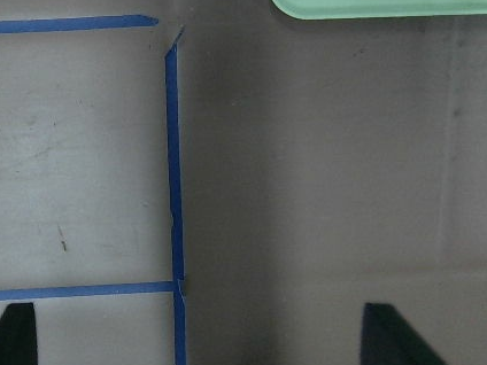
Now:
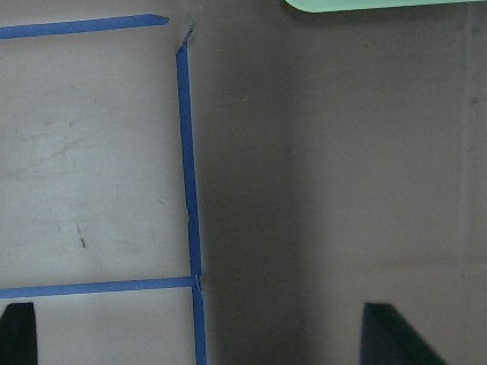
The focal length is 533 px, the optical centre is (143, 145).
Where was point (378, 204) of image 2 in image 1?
[360, 213]
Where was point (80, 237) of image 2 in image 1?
[62, 239]
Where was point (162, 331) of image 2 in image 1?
[142, 335]
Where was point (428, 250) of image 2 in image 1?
[407, 259]
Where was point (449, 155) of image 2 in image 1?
[431, 166]
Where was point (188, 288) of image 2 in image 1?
[170, 293]
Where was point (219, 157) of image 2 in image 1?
[205, 162]
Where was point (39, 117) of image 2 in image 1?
[22, 116]
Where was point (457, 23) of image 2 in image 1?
[443, 36]
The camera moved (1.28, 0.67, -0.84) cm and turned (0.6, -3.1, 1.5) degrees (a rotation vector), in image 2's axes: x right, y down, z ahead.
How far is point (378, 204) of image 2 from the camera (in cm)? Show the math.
Same point in image 1: (360, 213)
Lens distortion: small
With the camera's turn undone = (360, 213) rotated by (-0.6, 3.1, -1.5) degrees = (397, 214)
Shift in x = 397 - 378 = 19 px
Pixels from centre = 397 - 143 = 254 px
Depth = (focal length × move right - pixels from centre × move ahead) / shift = (533 × 1.28 - 254 × (-0.84)) / 19 = (682.24 - (-213.36)) / 19 = 895.6 / 19 = 47.1 cm
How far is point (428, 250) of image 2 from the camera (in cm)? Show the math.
Same point in image 1: (407, 259)
Lens distortion: small
With the camera's turn undone = (407, 259) rotated by (-0.6, 3.1, -1.5) degrees = (448, 261)
Shift in x = 448 - 428 = 20 px
Pixels from centre = 448 - 143 = 305 px
Depth = (focal length × move right - pixels from centre × move ahead) / shift = (533 × 1.28 - 305 × (-0.84)) / 20 = (682.24 - (-256.2)) / 20 = 938.44 / 20 = 46.9 cm
